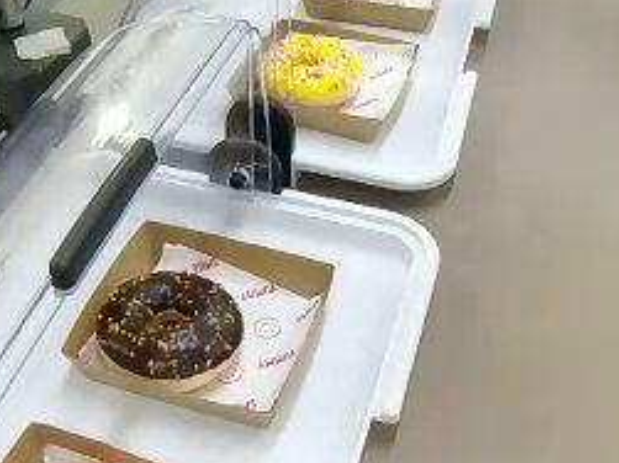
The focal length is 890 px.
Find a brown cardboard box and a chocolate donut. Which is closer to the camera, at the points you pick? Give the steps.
Brown cardboard box: at (294, 272), depth ≈ 60.0 cm
Chocolate donut: at (168, 326), depth ≈ 54.2 cm
Compare the depths: 54.2 < 60.0
Answer: chocolate donut
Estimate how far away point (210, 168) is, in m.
0.648
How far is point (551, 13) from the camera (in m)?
0.966
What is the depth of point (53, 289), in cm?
35.0
